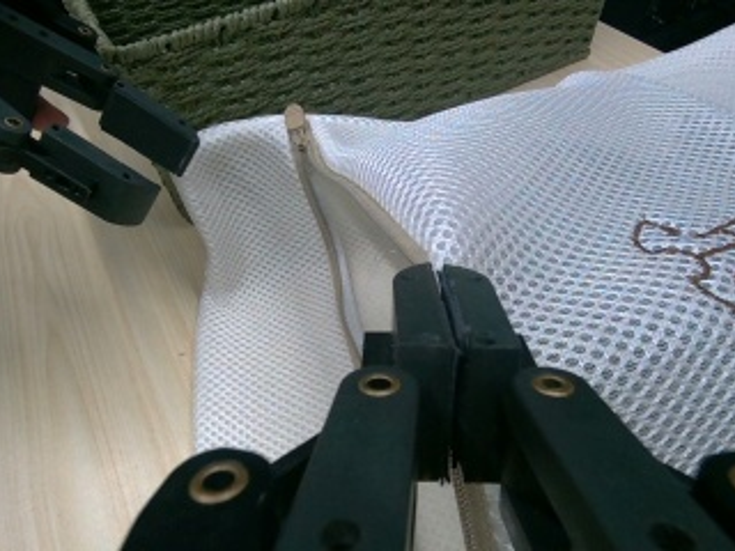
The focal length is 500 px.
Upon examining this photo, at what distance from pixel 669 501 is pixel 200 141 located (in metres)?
0.22

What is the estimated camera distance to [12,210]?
14.03 inches

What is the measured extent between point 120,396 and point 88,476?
0.131ft

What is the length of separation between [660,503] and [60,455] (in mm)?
268

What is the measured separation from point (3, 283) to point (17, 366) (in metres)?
0.07

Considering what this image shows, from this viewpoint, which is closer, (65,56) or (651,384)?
(651,384)

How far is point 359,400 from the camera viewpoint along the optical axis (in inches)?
2.70

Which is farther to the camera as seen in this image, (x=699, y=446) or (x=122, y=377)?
(x=122, y=377)

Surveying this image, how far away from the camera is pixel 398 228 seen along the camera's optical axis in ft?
0.52

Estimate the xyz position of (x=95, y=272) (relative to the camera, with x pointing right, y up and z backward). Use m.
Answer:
(-0.167, 0.002, -0.315)

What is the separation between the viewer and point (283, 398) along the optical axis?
23.0 cm

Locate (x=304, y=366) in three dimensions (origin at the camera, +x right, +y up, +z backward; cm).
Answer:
(-2.9, -4.2, -23.5)

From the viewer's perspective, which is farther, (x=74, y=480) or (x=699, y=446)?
(x=74, y=480)

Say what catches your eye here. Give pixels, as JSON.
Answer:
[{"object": "bag", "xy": [600, 193]}]

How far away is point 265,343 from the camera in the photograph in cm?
24.8

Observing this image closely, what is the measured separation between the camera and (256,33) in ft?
0.89

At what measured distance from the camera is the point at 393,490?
5.3 centimetres

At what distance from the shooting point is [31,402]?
0.861 feet
